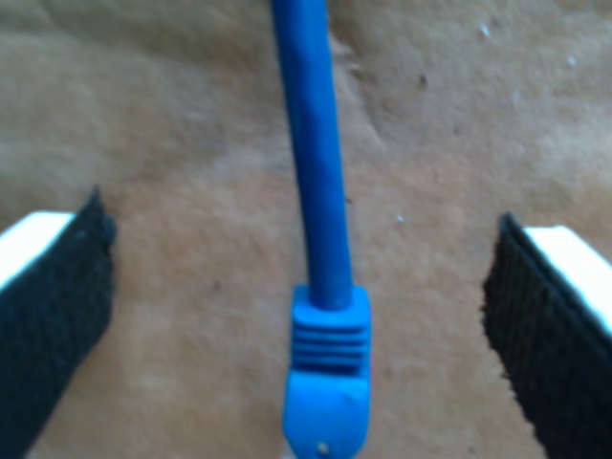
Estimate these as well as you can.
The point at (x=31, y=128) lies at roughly 8.4 centimeters from the camera.
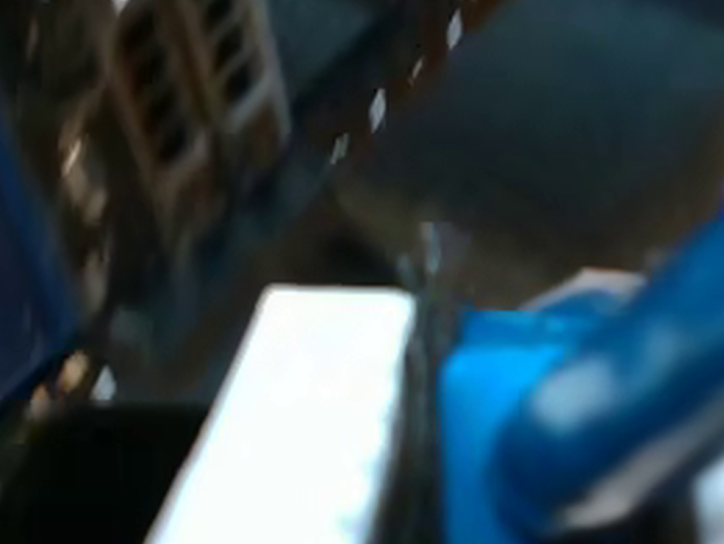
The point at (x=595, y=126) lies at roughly 122.8 centimeters from the camera.
